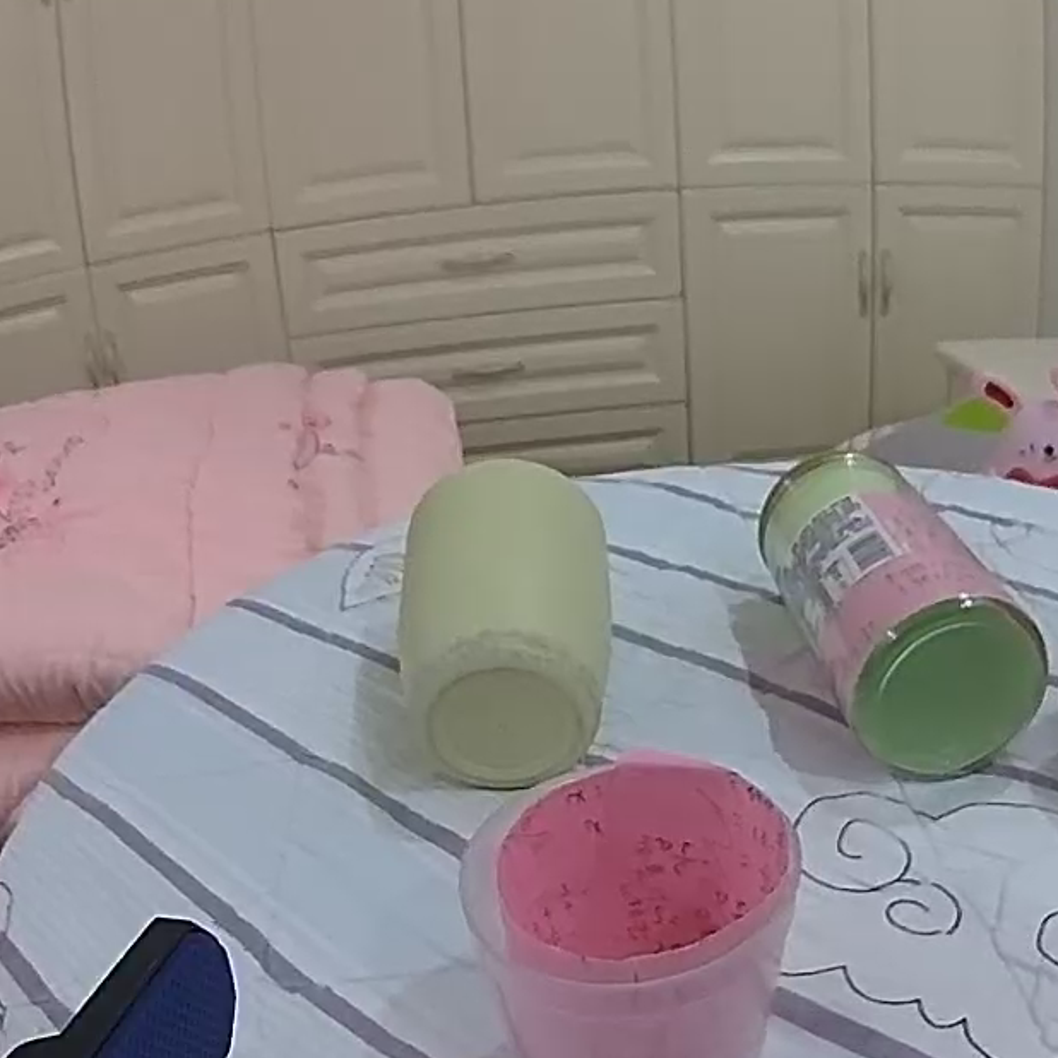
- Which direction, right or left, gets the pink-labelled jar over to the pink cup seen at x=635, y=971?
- Left.
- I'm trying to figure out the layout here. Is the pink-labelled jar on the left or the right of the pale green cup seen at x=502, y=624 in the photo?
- Right.
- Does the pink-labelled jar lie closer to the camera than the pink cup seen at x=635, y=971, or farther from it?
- Farther.
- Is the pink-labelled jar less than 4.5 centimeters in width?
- Nope.
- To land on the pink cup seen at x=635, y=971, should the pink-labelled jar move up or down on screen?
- Down.
